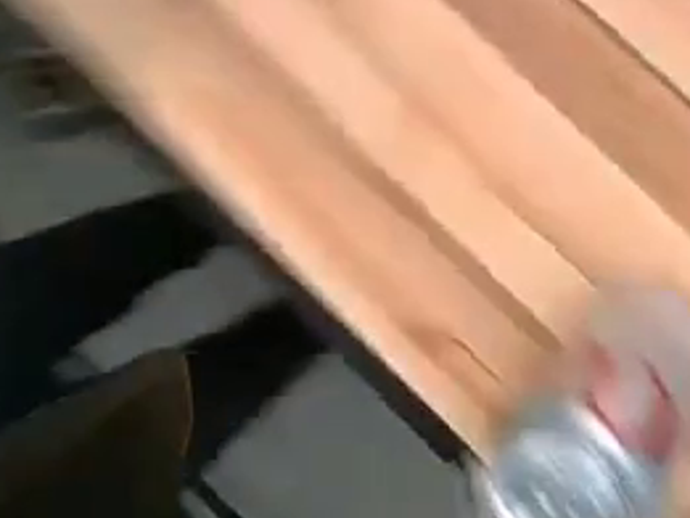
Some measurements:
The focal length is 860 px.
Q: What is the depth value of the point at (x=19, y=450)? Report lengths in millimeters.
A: roughly 79 millimeters
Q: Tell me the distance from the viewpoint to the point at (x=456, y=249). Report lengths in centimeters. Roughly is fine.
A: roughly 43 centimeters
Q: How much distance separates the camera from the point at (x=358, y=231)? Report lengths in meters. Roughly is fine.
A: roughly 0.46 meters
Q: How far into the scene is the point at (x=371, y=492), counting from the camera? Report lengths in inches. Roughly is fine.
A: roughly 65 inches
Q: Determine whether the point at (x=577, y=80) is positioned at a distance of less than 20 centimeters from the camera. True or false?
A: false
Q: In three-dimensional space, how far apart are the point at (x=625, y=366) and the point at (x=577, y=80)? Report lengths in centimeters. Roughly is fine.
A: roughly 12 centimeters
